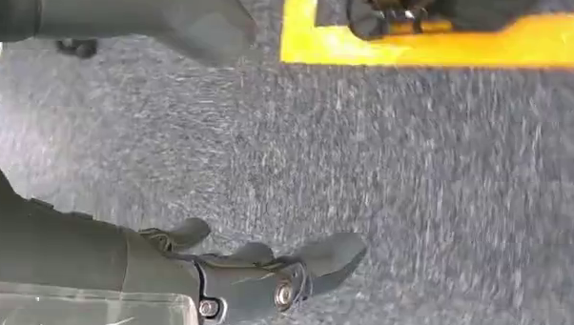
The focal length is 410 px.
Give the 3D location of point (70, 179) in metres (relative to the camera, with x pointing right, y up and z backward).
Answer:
(-0.628, -0.050, -1.146)

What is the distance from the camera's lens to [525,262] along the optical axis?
0.583m

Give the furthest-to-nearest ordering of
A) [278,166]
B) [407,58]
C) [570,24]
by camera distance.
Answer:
[278,166] → [407,58] → [570,24]

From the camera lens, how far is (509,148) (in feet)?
1.905

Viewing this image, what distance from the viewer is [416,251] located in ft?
2.152

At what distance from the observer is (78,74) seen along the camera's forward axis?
3.592 ft

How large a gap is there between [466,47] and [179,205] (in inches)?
25.47

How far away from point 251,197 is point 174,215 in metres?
0.223

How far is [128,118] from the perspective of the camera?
995 mm

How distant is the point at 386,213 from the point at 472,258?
134 mm

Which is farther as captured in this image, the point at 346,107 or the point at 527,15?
the point at 346,107

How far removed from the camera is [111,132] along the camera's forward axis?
103.4cm

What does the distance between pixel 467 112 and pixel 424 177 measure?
112mm

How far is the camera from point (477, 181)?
605mm

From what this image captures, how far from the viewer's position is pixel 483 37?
58.6 cm

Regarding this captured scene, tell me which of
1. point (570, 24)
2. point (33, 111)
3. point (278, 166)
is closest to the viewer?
point (570, 24)

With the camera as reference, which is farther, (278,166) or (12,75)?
(12,75)

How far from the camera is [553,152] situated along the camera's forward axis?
0.557 m

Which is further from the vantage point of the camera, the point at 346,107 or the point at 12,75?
the point at 12,75

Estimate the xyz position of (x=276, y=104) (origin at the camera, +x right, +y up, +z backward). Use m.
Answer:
(-0.020, 0.109, -0.770)

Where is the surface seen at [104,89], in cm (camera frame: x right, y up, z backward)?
(-48.0, 19.3, -103.9)

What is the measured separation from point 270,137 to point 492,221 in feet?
1.274

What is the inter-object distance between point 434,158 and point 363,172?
0.370ft
